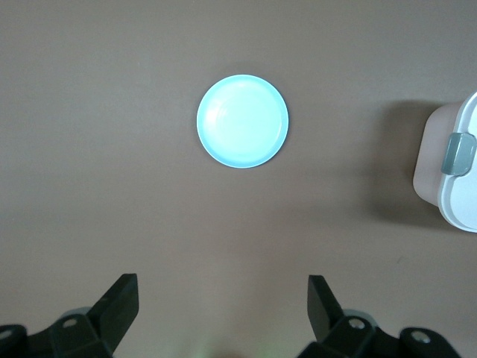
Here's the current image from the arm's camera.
Which way, and how far, should the hand shift sideways to be centered on the box at (454, 171), in centimeters? -> 34.1 right
If the hand keeps moving straight where it points, how far until the fingertips are level with the box at (454, 171), in centimeters? Number only. -> 28.6
